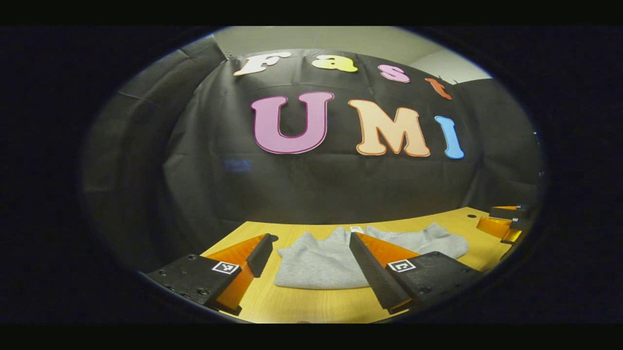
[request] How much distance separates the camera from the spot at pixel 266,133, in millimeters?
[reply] 487 mm.
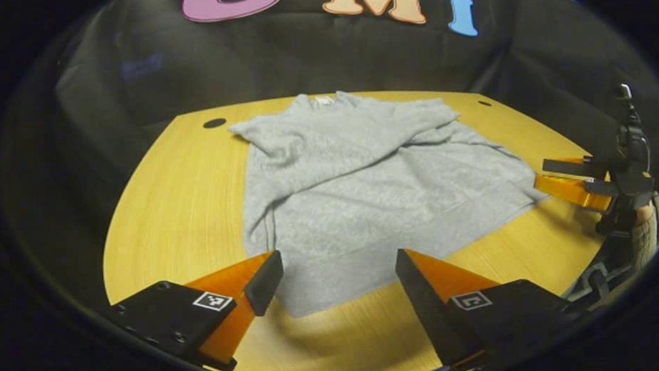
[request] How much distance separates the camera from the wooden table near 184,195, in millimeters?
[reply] 261 mm.
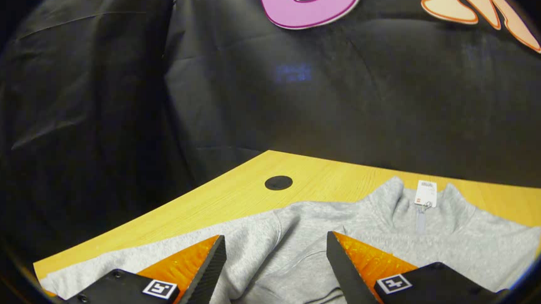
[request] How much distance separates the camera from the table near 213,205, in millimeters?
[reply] 362 mm.
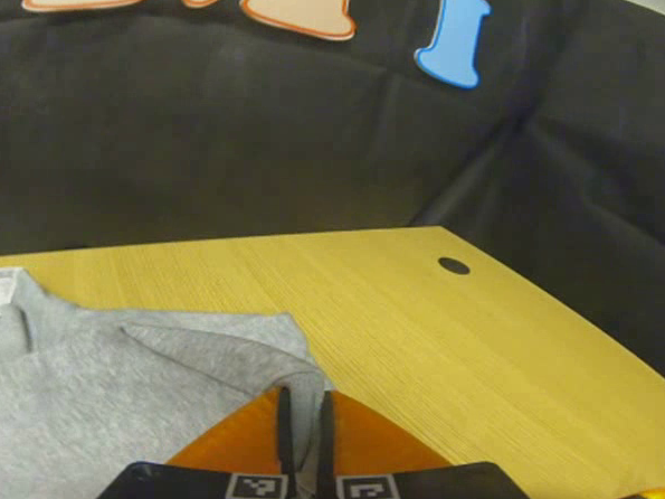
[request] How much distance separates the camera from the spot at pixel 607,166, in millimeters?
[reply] 605 mm.
